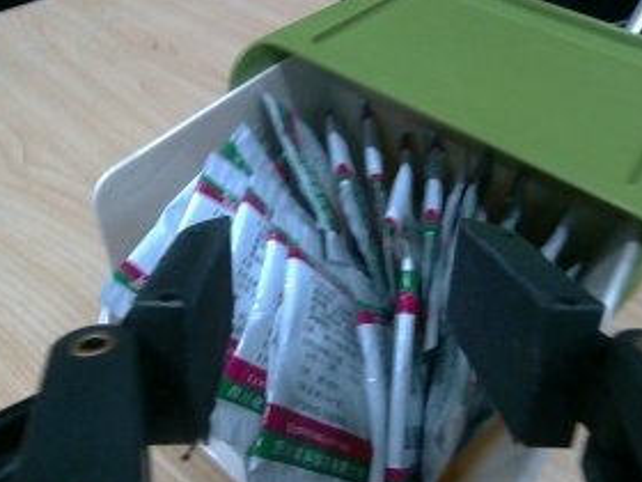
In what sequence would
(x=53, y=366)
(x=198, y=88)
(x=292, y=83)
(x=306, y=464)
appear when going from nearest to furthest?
(x=53, y=366) < (x=306, y=464) < (x=292, y=83) < (x=198, y=88)

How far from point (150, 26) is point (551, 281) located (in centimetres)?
46.3

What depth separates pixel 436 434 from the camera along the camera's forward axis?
146 mm

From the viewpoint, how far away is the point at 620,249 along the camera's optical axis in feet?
0.471

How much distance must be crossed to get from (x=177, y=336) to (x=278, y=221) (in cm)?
11.5

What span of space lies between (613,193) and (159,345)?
127 mm

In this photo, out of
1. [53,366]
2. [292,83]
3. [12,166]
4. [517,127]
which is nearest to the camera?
[53,366]

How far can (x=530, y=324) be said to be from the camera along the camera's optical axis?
0.247 ft

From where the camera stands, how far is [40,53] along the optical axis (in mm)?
397

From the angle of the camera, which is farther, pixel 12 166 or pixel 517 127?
pixel 12 166

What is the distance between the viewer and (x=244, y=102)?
18.1cm

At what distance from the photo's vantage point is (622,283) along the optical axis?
133 mm

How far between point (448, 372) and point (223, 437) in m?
0.073

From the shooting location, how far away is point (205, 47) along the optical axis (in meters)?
0.431

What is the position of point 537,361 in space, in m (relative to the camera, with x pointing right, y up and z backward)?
(0.031, -0.017, -0.074)

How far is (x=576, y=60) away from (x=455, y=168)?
0.066 meters

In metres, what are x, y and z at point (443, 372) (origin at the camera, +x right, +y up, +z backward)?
(0.037, -0.040, -0.155)

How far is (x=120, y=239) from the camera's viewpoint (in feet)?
0.526

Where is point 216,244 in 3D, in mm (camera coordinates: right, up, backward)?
(-19, -1, -90)

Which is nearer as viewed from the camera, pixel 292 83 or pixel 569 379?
pixel 569 379

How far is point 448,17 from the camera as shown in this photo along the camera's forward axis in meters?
0.219

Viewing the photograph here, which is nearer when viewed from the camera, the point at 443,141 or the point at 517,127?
the point at 517,127

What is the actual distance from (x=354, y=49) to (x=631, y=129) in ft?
0.328
